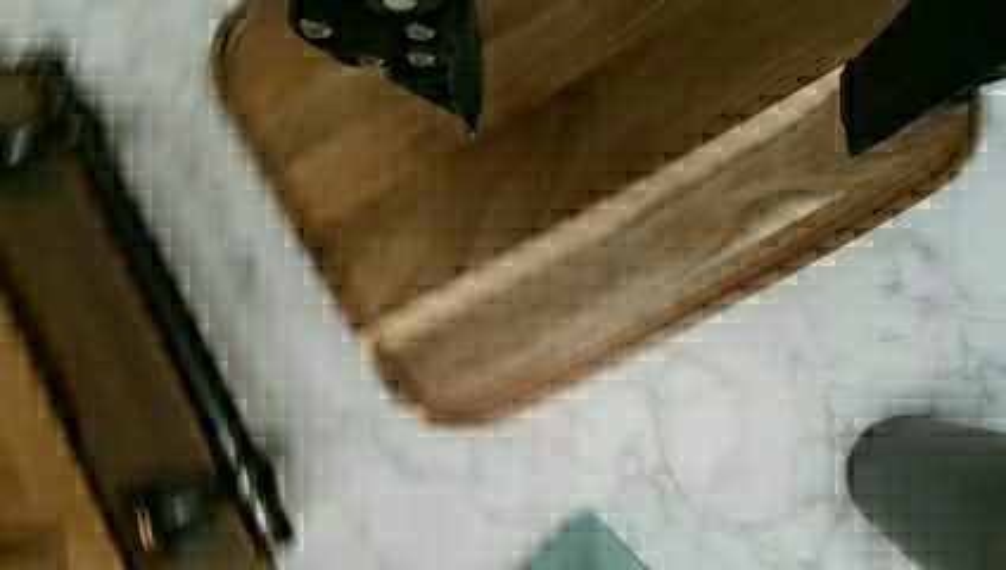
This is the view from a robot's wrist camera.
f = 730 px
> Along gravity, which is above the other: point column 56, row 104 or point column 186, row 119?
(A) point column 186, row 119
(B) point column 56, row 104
(B)
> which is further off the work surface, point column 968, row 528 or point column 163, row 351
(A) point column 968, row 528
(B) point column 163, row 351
(A)
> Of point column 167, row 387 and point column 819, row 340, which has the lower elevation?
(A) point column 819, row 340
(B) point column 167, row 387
(A)
